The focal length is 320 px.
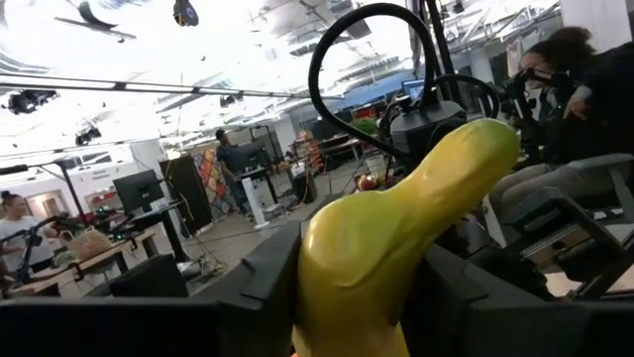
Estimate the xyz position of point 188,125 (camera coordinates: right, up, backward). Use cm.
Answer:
(-225.1, 96.0, -552.8)

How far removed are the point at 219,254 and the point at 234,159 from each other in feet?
5.879

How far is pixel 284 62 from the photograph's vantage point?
5385 millimetres

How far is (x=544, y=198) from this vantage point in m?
0.218

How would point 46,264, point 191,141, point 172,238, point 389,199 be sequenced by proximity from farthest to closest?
point 191,141
point 172,238
point 46,264
point 389,199

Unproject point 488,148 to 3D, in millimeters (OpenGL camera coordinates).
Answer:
(40, 8, -75)

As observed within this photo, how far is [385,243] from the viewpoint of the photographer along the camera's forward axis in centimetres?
7.5

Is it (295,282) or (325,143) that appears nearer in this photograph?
(295,282)

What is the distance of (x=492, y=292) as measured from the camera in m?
0.061

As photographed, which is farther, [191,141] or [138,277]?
[191,141]

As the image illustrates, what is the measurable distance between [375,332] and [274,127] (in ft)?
19.255

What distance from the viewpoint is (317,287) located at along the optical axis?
0.076 meters

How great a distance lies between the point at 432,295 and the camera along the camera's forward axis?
0.071 meters

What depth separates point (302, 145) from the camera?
19.061 ft

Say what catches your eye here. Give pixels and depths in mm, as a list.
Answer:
- banana (396, 218): 77 mm

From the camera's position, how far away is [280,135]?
19.061 feet

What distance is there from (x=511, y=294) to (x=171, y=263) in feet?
12.027
